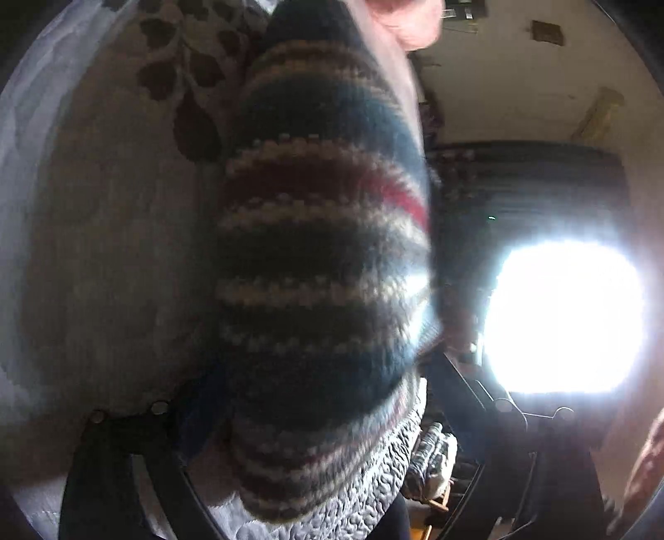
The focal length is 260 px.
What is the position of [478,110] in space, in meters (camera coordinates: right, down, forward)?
(1.302, -1.524, 1.586)

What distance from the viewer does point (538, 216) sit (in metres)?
1.71

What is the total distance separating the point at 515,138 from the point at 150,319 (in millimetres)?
2935

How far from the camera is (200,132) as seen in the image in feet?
0.24

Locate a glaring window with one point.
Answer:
[565, 316]

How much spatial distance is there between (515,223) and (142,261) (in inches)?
100.47

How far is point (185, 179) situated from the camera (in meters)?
0.07

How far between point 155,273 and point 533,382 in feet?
10.12

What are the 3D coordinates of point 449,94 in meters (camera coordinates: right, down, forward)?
(0.976, -1.560, 1.516)

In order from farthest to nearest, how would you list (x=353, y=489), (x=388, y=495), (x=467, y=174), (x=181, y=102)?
(x=467, y=174)
(x=388, y=495)
(x=353, y=489)
(x=181, y=102)

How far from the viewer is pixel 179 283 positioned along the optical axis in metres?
0.07

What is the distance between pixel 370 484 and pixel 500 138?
2844 millimetres

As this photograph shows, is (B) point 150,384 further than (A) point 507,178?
No

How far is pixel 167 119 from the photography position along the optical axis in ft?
0.20

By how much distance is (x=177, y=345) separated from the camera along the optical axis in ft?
0.24

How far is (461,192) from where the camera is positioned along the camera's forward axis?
2093 millimetres

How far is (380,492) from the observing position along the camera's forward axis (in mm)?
300

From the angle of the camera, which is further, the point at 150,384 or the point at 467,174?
the point at 467,174
